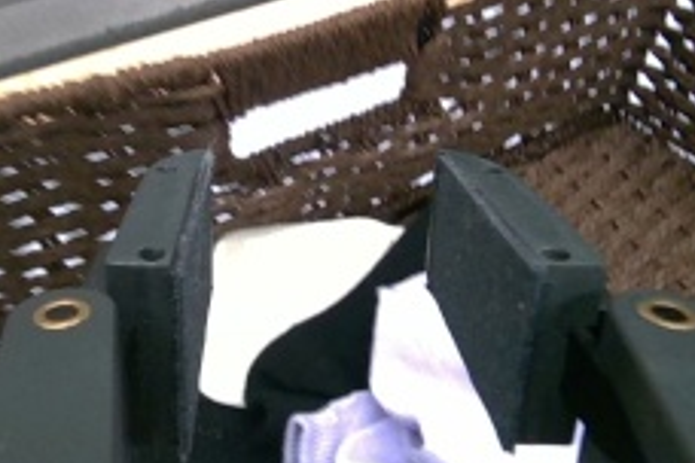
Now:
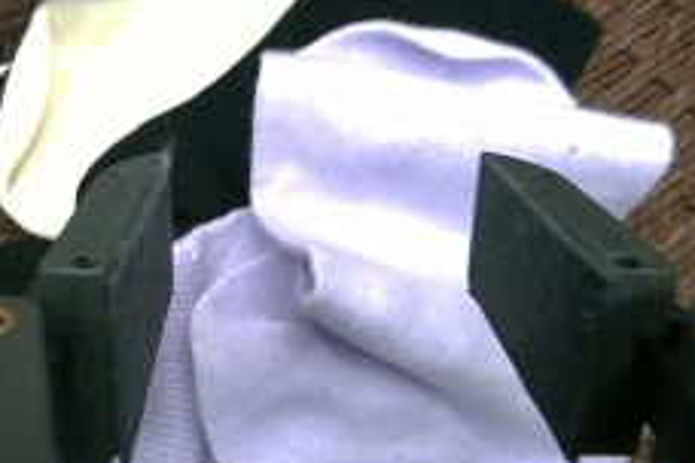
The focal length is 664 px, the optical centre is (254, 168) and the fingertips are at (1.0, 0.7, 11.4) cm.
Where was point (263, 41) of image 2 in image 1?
[366, 274]
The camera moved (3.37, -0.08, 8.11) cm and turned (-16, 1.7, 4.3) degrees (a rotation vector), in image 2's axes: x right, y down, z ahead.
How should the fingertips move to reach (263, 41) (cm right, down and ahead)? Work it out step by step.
Same point in image 1: (366, 274)
Lens distortion: small
Corrected for the turn = (366, 274) rotated by (16, -1.7, -4.3) degrees = (346, 79)
Disparity in x = 346 − 263 = 83 px
Pixels from centre = 346 − 254 = 92 px
Depth = (focal length × move right − pixels from centre × move ahead) ÷ disparity = (664 × 3.37 − 92 × 8.11) ÷ 83 = (2237.68 − 746.12) ÷ 83 = 1491.56 ÷ 83 = 18.0 cm
Right of the camera = (x − centre x) × depth ÷ focal length = (263 − 254) × 18.0 ÷ 664 = 0.2 cm
Down from the camera = (y − centre y) × depth ÷ focal length = (41 − 168) × 18.0 ÷ 664 = -3.4 cm
From the fingertips = (right, down, depth) − fingertips = (0.2, -3.4, 18.0) − (1.0, 0.7, 11.4) = (-0.8, -4.1, 6.6) cm
If I closed now, would that point be between the fingertips? no
